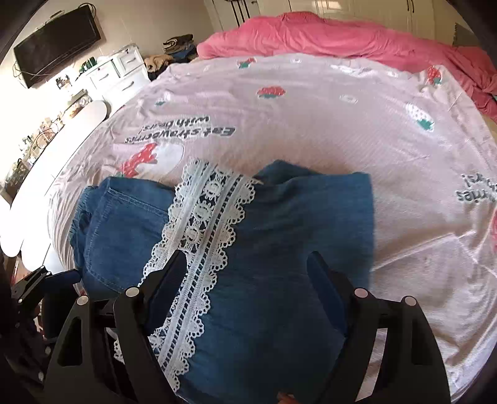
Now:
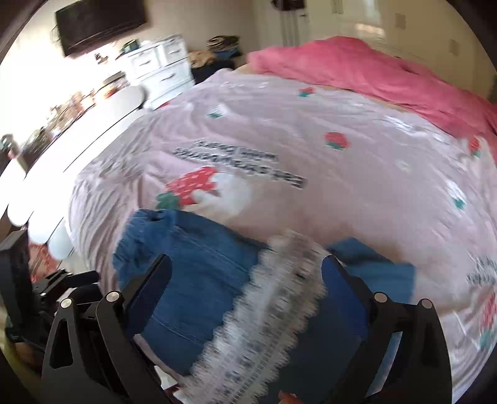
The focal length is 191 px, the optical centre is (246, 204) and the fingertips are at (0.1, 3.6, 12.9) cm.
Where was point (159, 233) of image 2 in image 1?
[97, 198]
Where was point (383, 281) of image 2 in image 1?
[321, 192]
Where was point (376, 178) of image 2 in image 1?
[315, 112]
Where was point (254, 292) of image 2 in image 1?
[169, 229]
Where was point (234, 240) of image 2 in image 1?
[156, 187]
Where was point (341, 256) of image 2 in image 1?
[266, 178]
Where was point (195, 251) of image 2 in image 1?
[124, 206]
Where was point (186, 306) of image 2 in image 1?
[117, 258]
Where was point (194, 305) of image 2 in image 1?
[124, 255]
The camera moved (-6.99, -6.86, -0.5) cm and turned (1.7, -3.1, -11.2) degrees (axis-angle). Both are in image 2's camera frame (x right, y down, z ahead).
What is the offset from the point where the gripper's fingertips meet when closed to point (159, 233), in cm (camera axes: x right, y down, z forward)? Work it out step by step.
In image 1: (97, 198)
Lens distortion: too large to triangulate
Depth by eye ≈ 19.6 cm
Right of the camera ≈ -9.7 cm
Down from the camera ≈ 3.2 cm
Offset = (right, down, depth) - fingertips = (-9.7, 3.2, 19.6) - (0.1, 3.6, 12.9) = (-9.8, -0.4, 6.7) cm
Would closing now pinch that exact spot? no
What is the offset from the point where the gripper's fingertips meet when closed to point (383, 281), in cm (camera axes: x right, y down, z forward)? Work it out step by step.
In image 1: (321, 192)
Lens distortion: too large to triangulate
Depth by eye ≈ 14.4 cm
Right of the camera ≈ 13.8 cm
Down from the camera ≈ 7.7 cm
Offset = (right, down, depth) - fingertips = (13.8, 7.7, 14.4) - (0.1, 3.6, 12.9) = (13.7, 4.1, 1.5) cm
Would closing now pinch that exact spot? no
